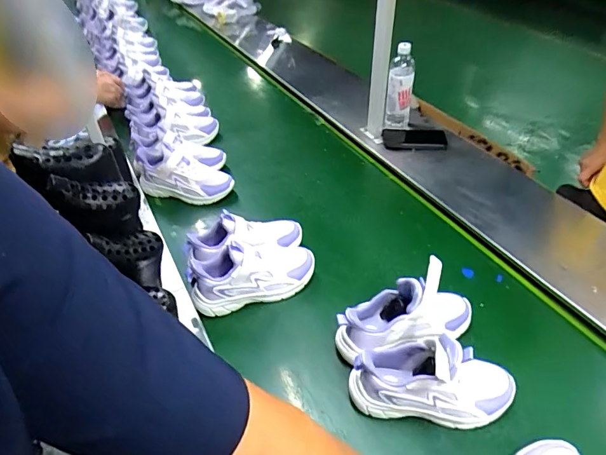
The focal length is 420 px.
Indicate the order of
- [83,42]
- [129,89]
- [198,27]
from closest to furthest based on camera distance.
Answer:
[129,89] < [83,42] < [198,27]

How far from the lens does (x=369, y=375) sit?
0.58 metres

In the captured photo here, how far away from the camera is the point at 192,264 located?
0.72 m

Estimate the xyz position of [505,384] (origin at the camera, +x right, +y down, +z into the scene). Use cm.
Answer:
(29.0, 22.6, 60.0)

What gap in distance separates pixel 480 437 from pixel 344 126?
882 mm

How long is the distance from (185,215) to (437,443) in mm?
703

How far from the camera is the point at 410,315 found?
2.037 feet

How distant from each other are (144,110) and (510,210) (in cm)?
102.3

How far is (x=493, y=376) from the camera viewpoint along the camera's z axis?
600 millimetres

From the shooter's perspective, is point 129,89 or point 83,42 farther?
point 83,42

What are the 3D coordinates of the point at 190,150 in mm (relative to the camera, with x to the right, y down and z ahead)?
(-289, -198, 1074)

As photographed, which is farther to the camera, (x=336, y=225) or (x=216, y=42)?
(x=216, y=42)

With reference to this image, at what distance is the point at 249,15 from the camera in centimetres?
204.2

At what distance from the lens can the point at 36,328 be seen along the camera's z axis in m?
0.18

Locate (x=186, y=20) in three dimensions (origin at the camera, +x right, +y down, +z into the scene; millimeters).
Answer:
(-642, -1143, 2305)

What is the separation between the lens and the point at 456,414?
587 mm

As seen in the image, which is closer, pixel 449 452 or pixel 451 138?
pixel 449 452

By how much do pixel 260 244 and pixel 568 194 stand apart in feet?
2.66

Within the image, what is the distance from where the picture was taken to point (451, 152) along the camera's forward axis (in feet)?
3.49

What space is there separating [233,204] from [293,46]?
38.30 inches

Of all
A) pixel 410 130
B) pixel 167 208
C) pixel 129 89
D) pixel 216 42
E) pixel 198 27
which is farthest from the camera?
pixel 198 27

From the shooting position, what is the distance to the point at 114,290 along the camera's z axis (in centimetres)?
21.9

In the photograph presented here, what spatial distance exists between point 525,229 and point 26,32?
6.223 feet
